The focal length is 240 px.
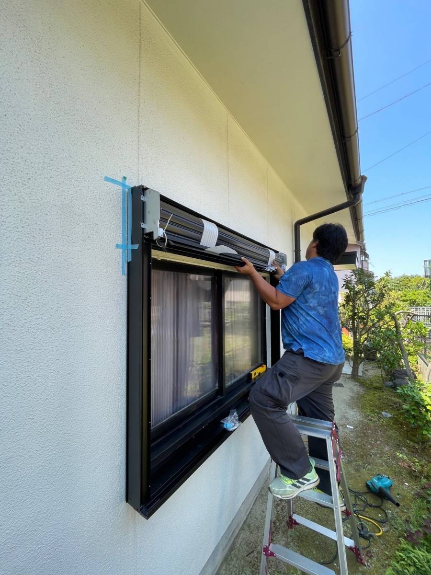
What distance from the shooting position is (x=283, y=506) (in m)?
2.29

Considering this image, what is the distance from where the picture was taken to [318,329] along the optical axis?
161 centimetres

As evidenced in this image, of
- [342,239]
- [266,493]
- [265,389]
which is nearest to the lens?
[265,389]

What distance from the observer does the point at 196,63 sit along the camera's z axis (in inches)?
62.1

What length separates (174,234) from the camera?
3.93ft

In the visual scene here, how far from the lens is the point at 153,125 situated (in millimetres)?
1276

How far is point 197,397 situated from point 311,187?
332 cm

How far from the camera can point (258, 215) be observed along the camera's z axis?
102 inches

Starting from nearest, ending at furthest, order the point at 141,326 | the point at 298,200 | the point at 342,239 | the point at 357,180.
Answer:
the point at 141,326 → the point at 342,239 → the point at 357,180 → the point at 298,200

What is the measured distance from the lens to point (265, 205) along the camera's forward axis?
2764 mm

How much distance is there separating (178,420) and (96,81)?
1.79 meters

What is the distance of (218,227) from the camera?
5.05 ft

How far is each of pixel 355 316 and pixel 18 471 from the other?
6.50 metres

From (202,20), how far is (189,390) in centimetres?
216

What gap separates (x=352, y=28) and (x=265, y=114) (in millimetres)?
723

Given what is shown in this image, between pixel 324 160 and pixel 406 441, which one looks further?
pixel 406 441

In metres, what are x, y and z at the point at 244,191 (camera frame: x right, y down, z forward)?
(0.28, -0.90, 2.28)

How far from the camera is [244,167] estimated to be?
2.28 meters

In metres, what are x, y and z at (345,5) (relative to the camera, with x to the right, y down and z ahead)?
(0.67, -1.45, 1.25)

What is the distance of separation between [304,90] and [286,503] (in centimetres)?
359

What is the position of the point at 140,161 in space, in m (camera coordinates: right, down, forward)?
(-0.37, -0.62, 1.20)

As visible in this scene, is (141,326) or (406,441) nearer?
(141,326)

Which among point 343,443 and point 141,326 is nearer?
point 141,326
